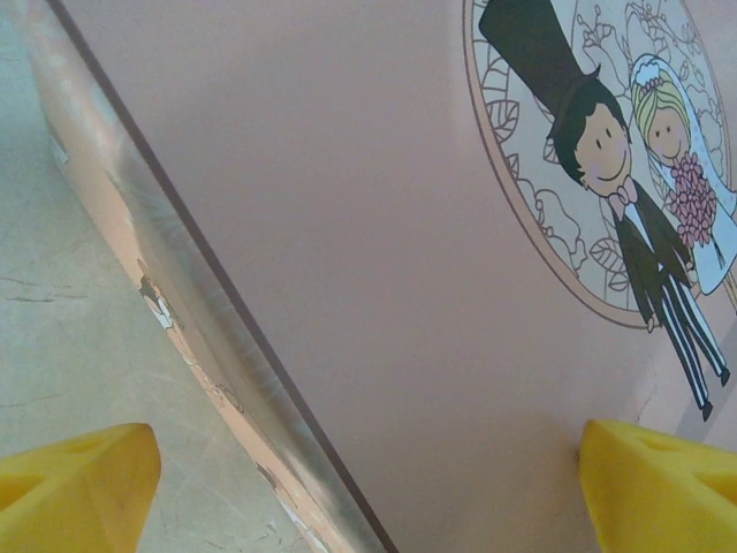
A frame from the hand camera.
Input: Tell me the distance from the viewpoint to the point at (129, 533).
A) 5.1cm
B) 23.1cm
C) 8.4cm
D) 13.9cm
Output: C
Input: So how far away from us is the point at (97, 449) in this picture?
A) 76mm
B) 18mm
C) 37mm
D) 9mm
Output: A
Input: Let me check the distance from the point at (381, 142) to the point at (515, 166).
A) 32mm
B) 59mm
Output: A
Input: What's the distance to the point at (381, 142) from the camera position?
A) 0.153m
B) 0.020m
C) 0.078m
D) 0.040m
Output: C
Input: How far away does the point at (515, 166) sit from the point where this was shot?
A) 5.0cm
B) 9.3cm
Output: B
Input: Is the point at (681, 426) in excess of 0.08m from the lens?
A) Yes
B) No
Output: A
